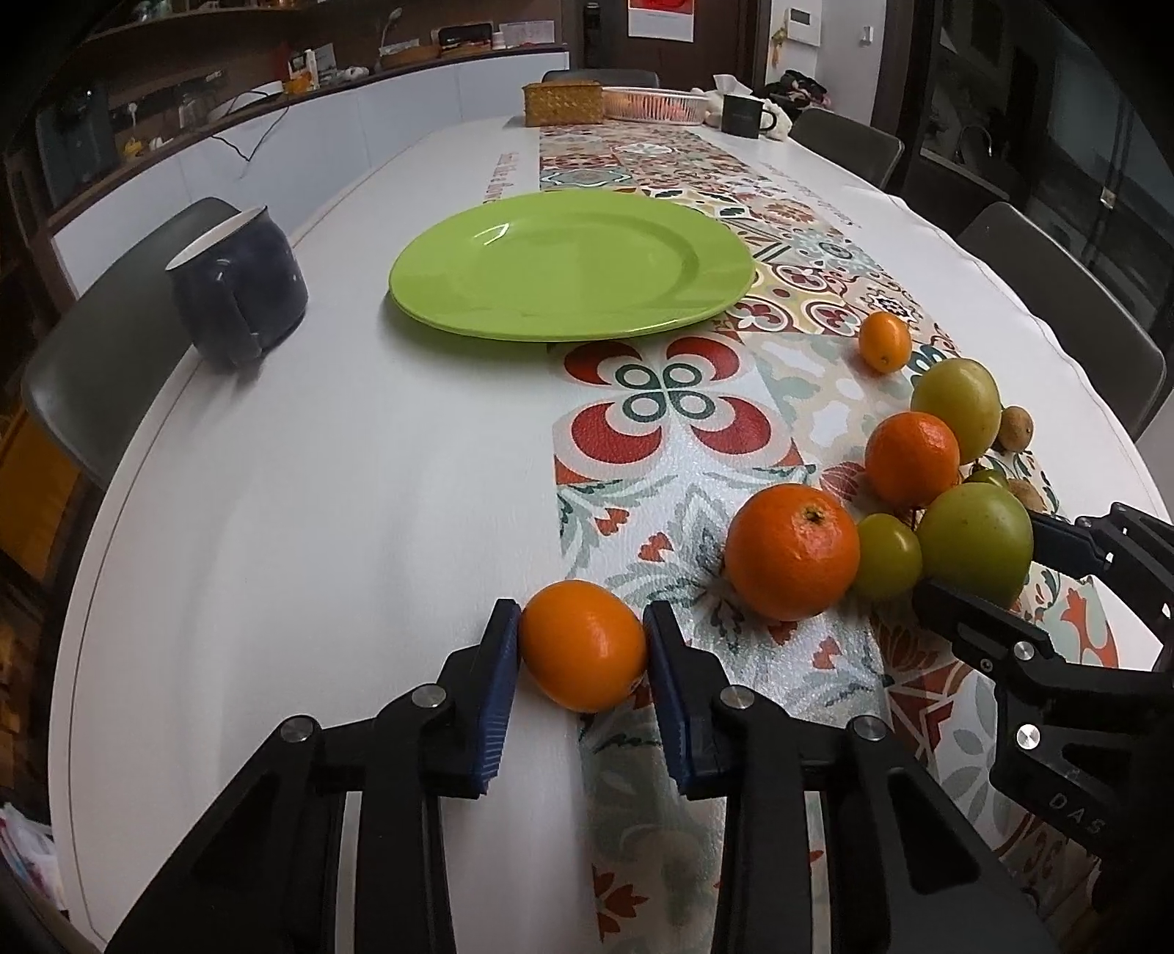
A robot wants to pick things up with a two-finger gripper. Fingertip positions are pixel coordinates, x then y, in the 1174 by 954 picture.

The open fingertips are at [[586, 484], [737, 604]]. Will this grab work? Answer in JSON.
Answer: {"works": false, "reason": "finger_hits_object"}

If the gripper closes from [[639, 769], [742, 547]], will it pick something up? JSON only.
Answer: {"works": false, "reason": "finger_hits_object"}

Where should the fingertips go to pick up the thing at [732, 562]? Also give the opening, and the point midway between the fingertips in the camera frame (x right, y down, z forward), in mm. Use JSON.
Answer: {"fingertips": [[706, 510], [850, 632]], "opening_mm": 63, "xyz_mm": [62, 22, 131]}

